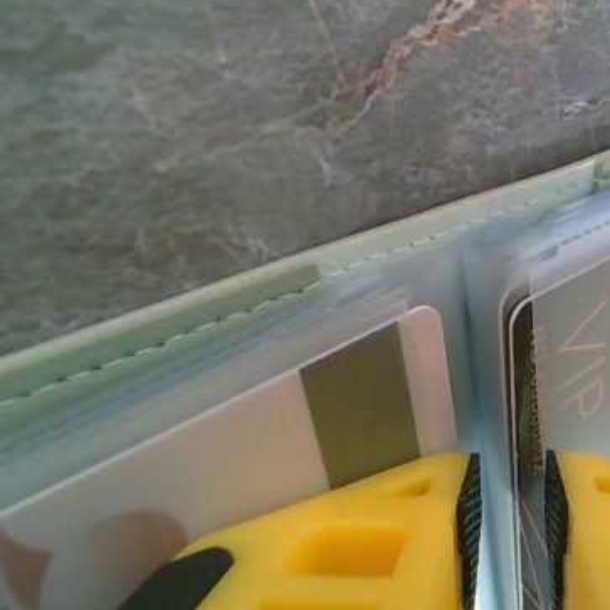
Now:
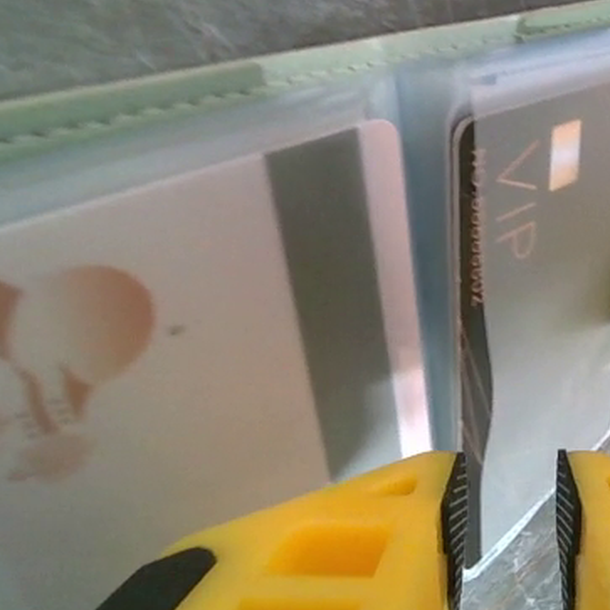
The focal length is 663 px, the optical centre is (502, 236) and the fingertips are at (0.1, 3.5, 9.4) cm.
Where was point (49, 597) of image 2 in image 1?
out of view
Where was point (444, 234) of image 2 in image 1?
[500, 410]
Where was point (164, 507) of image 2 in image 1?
out of view
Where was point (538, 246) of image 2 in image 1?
[607, 397]
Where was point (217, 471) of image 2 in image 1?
out of view
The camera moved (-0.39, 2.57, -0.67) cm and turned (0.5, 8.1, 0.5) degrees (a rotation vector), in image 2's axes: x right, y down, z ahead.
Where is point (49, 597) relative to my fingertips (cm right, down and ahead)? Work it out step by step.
Match in image 1: out of view, so can't triangulate
Depth by eye ≈ 7.6 cm
Right of the camera = (x − centre x) × depth / focal length = (49 − 502) × 7.6 / 663 = -5.2 cm
Down from the camera = (y − centre y) × depth / focal length = (597 − 236) × 7.6 / 663 = 4.1 cm
From the fingertips = (right, down, depth) − fingertips = (-5.2, 4.1, 7.6) − (0.1, 3.5, 9.4) = (-5.3, 0.6, -1.8) cm
Between the fingers? no
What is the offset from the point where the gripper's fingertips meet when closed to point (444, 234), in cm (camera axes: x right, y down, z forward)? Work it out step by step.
Match in image 1: (500, 410)
Lens distortion: small
Corrected for the turn = (500, 410) rotated by (-0.5, -8.1, -0.5) degrees = (407, 418)
Disparity in y = 418 − 234 = 184 px
Pixels from centre = 418 − 236 = 182 px
Depth = (focal length × move down − pixels from centre × move ahead) / disparity = (663 × 2.57 − 182 × (-0.67)) / 184 = (1703.91 − (-121.94)) / 184 = 1825.85 / 184 = 9.9 cm
Right of the camera = (x − centre x) × depth / focal length = (444 − 502) × 9.9 / 663 = -0.9 cm
Down from the camera = (y − centre y) × depth / focal length = (234 − 236) × 9.9 / 663 = 0.0 cm
From the fingertips = (right, down, depth) − fingertips = (-0.9, 0.0, 9.9) − (0.1, 3.5, 9.4) = (-1.0, -3.5, 0.5) cm
Between the fingers? no
